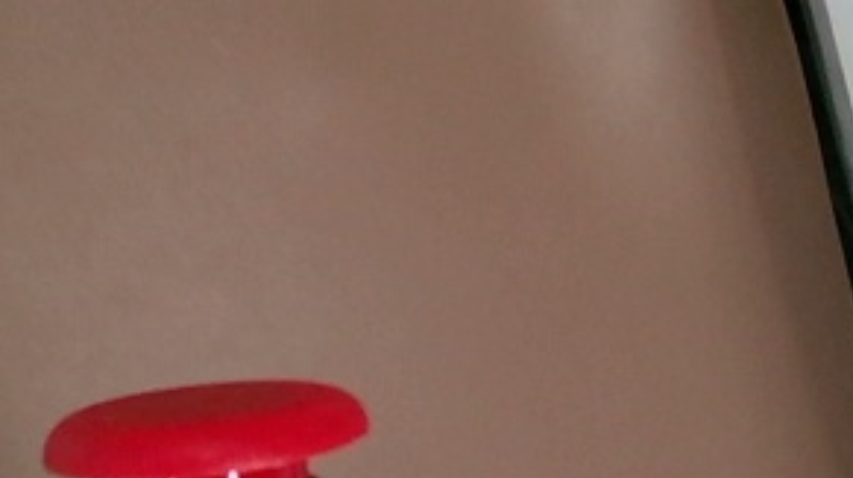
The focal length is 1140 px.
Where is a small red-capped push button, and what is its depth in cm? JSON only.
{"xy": [194, 456], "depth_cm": 12.5}
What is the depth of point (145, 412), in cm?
13.6
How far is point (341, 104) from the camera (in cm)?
49.6
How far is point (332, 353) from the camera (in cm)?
51.1
